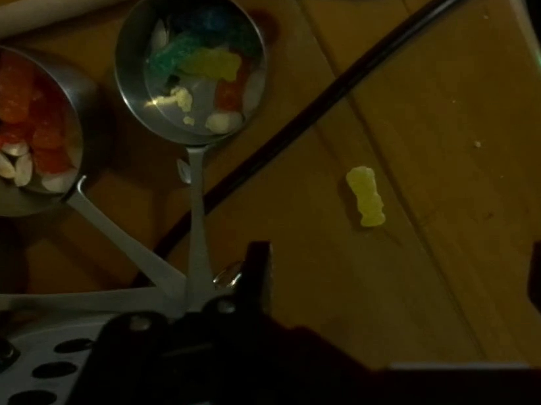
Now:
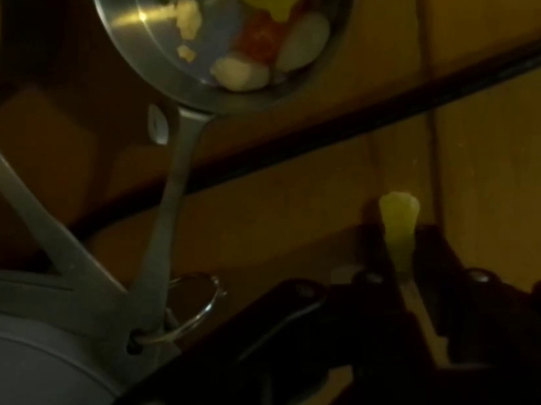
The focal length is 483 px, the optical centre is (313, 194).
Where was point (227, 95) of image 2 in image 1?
[218, 136]
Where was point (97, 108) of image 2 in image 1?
[147, 172]
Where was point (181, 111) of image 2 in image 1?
[188, 150]
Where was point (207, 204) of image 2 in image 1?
[232, 216]
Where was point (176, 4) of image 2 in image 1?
[174, 93]
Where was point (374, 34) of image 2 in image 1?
[299, 70]
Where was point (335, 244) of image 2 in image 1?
[326, 219]
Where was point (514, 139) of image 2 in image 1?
[420, 106]
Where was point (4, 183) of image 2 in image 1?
[102, 225]
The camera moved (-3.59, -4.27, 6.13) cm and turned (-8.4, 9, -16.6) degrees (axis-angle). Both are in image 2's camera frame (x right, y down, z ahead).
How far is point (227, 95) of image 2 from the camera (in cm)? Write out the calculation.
In image 1: (218, 136)
Lens distortion: small
Corrected for the turn = (218, 136) rotated by (8.4, -9, 16.6) degrees = (166, 21)
Shift in y = 21 - 95 = -74 px
Pixels from centre = 21 - 194 = -173 px
Depth = (focal length * move down - pixels from centre * move ahead) / shift = (483 * (-4.27) - (-173) * 6.13) / (-74) = (-2062.41 - (-1060.49)) / (-74) = -1001.92 / (-74) = 13.5 cm
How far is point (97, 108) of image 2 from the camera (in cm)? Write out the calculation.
In image 1: (147, 172)
Lens distortion: small
Corrected for the turn = (147, 172) rotated by (8.4, -9, 16.6) degrees = (78, 34)
Shift in y = 34 - 108 = -74 px
Pixels from centre = 34 - 194 = -160 px
Depth = (focal length * move down - pixels from centre * move ahead) / shift = (483 * (-4.27) - (-160) * 6.13) / (-74) = (-2062.41 - (-980.8)) / (-74) = -1081.61 / (-74) = 14.6 cm
